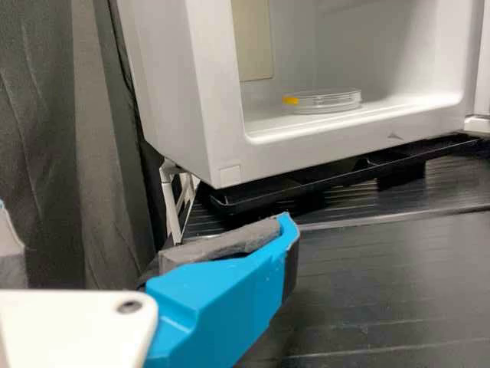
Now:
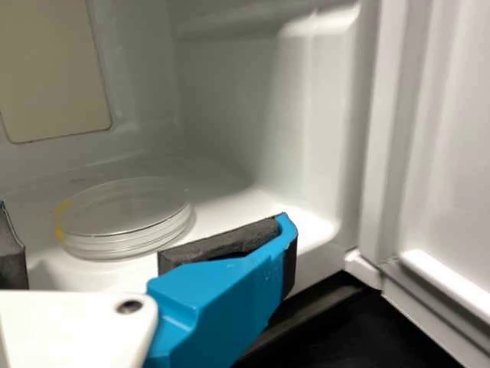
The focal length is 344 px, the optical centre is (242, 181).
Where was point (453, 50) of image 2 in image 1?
out of view
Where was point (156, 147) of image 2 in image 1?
[299, 92]
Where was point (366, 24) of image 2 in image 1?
out of view
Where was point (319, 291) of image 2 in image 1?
[448, 139]
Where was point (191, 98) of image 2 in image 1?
[329, 52]
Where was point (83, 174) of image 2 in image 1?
[257, 106]
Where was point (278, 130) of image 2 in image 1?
[414, 46]
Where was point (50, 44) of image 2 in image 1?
[246, 17]
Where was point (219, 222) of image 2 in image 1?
[375, 107]
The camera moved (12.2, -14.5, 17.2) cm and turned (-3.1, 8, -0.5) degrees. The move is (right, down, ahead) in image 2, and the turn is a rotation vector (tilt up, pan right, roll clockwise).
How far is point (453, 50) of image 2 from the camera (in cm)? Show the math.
Match in image 1: out of view, so can't triangulate
Depth ≈ 14.1 cm
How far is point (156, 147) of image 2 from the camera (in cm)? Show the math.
Match in image 1: (299, 92)
Lens distortion: small
Corrected for the turn = (299, 92) rotated by (3.1, -8, 0.5) degrees = (252, 73)
Disparity in x = 252 - 156 = 96 px
Pixels from centre = 252 - 242 = 10 px
Depth = (focal length · move right - pixels from centre · move ahead) / disparity = (344 · 12.2 - 10 · 17.2) / 96 = (4196.8 - 172) / 96 = 4024.8 / 96 = 41.9 cm
